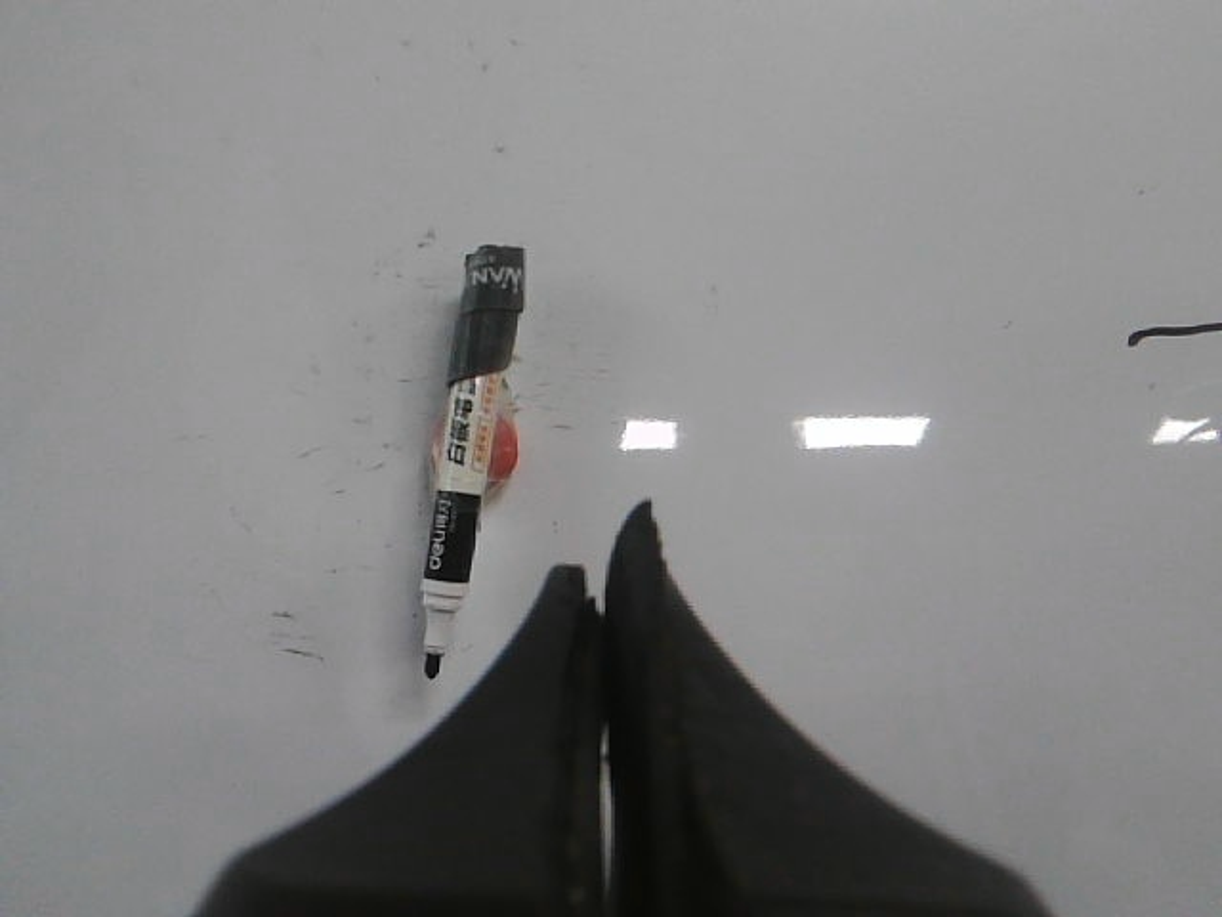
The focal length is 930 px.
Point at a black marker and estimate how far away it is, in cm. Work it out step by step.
Location: (493, 287)
Endpoints: (429, 675), (500, 247)
Apparent size = √((500 − 429)² + (675 − 247)²) = 434 px
Actual size ≈ 14.2 cm
Distance = focal length × actual size ÷ apparent size = 930 × 14.2 ÷ 434 = 30.4 cm
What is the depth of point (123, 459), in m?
0.32
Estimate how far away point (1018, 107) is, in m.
0.35
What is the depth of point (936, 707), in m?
0.34
